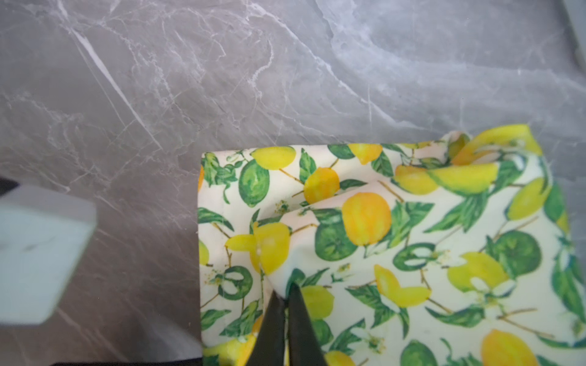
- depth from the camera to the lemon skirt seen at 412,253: 0.101 m
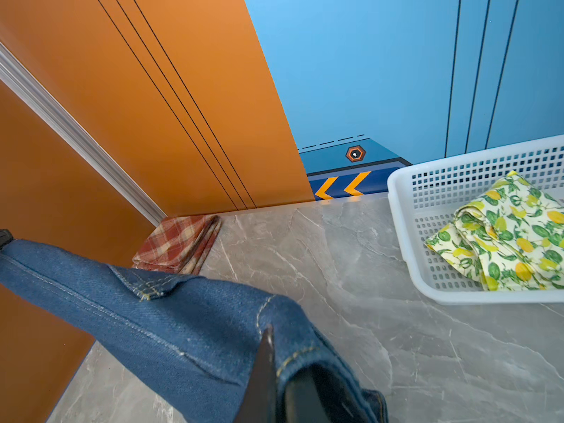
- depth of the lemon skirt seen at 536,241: 0.365 m
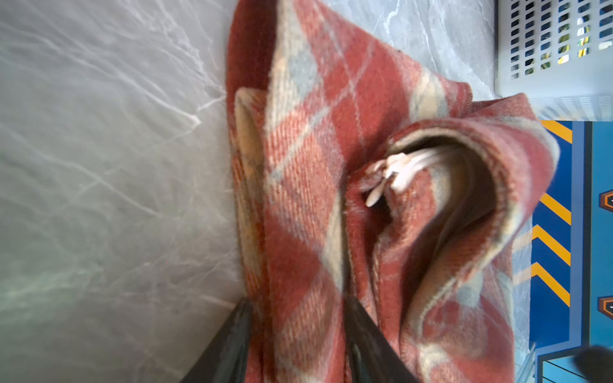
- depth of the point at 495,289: 0.155 m
